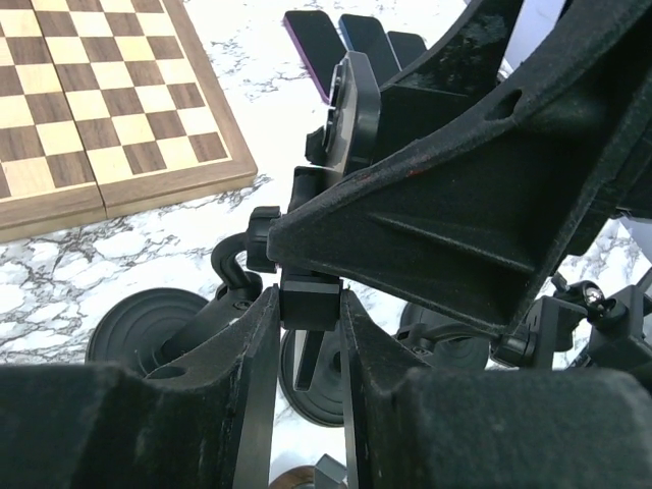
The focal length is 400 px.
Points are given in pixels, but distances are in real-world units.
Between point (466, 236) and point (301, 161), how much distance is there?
14.34 inches

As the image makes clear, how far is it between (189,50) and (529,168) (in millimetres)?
422

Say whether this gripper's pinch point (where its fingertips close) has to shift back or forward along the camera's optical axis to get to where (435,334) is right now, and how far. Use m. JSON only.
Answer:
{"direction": "forward", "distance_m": 0.104}

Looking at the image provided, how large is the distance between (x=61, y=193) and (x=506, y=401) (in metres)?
0.371

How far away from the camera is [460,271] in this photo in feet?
0.406

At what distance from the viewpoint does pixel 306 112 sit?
1.598 feet

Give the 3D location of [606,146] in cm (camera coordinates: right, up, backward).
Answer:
(6.0, 2.2, -8.5)

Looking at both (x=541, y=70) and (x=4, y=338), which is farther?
(x=4, y=338)

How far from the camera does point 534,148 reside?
9.9 centimetres

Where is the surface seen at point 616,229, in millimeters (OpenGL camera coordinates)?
(491, 33, -672)

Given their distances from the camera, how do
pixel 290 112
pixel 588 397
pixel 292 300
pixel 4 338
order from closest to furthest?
pixel 588 397
pixel 292 300
pixel 4 338
pixel 290 112

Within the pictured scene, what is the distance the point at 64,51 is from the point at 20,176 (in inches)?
5.33

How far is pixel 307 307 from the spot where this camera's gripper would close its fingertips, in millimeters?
27

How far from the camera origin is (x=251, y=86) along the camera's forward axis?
0.468 meters

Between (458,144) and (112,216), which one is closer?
(458,144)

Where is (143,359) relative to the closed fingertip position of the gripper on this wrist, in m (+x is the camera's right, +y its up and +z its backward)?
(-0.133, -0.064, -0.148)

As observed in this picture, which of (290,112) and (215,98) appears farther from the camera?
(290,112)

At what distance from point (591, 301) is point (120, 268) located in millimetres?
379

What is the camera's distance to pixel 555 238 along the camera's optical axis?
0.100m

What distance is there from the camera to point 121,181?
0.341 meters

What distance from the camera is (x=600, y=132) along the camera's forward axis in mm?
87

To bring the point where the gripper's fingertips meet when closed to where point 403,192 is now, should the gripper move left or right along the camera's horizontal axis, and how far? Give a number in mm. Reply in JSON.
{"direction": "right", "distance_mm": 27}

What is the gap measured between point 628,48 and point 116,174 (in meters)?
0.358

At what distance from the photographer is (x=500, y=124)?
90 mm

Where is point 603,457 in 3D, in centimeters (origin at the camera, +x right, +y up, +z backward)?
(2.2, -1.7, -3.2)

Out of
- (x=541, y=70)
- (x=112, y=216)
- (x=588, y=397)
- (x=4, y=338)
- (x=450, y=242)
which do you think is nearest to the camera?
(x=588, y=397)

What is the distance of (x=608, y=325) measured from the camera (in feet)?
0.949
